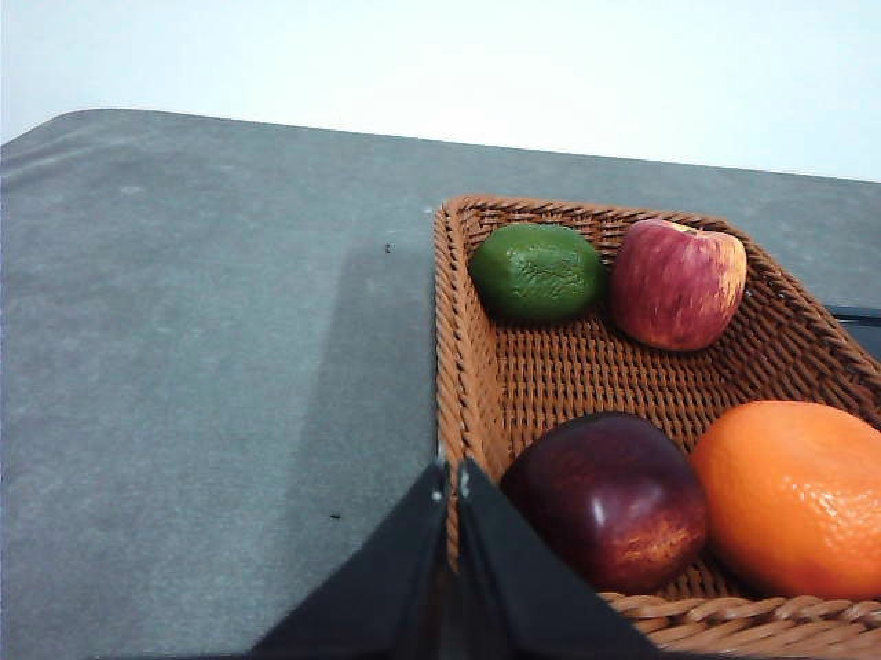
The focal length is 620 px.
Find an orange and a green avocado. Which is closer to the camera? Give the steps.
Orange: at (790, 497), depth ≈ 20.4 cm
Green avocado: at (537, 272), depth ≈ 34.3 cm
Comparison: 20.4 < 34.3
Closer to the camera: orange
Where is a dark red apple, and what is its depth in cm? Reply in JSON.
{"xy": [611, 499], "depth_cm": 19.1}
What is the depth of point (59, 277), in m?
0.384
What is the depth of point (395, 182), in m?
0.588
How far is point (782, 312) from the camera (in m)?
0.333
